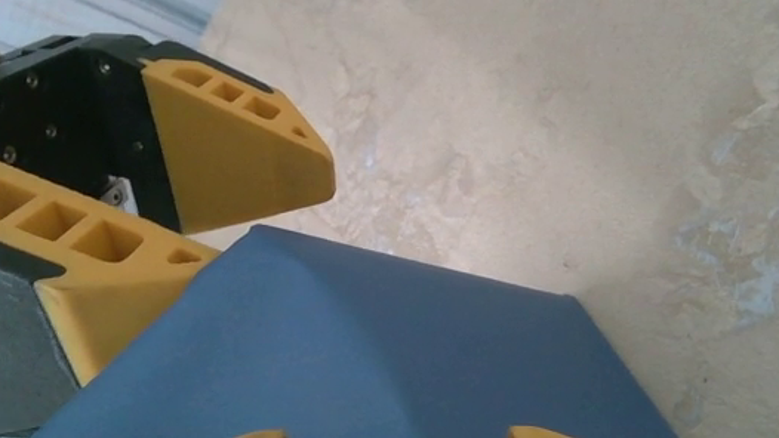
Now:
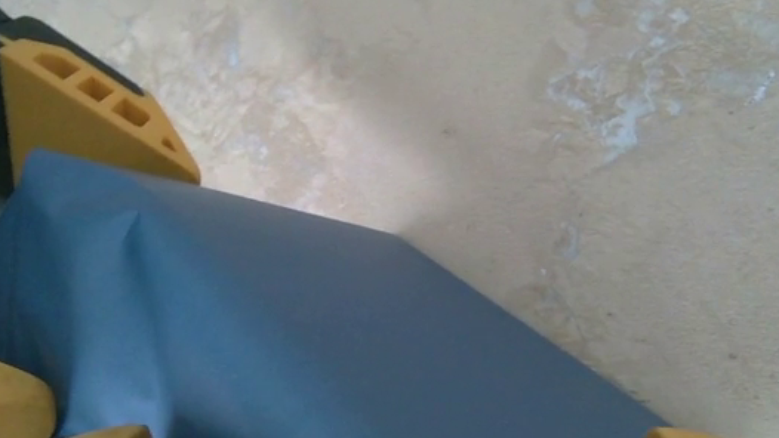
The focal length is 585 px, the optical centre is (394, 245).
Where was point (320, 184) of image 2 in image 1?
hidden
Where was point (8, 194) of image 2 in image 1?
moved
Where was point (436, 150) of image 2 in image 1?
[555, 282]
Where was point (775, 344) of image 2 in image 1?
out of view
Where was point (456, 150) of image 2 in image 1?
[576, 286]
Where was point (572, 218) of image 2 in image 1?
[695, 381]
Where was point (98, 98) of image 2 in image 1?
moved
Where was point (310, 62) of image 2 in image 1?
[439, 174]
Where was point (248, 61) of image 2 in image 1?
[382, 164]
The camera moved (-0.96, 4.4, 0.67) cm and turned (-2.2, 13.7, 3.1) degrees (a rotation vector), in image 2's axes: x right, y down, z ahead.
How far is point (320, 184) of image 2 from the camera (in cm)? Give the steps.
In image 1: hidden, so can't triangulate
Depth: about 28.2 cm
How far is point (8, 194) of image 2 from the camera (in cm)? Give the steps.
In image 1: it moved, so can't triangulate
Depth: about 18.3 cm
